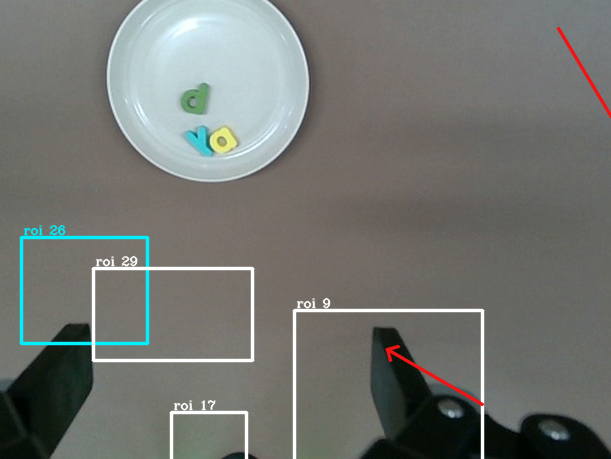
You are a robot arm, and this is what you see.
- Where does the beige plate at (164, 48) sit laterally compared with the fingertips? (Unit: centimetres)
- 8.9 centimetres to the left
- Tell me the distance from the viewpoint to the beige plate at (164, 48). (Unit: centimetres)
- around 48.0 centimetres
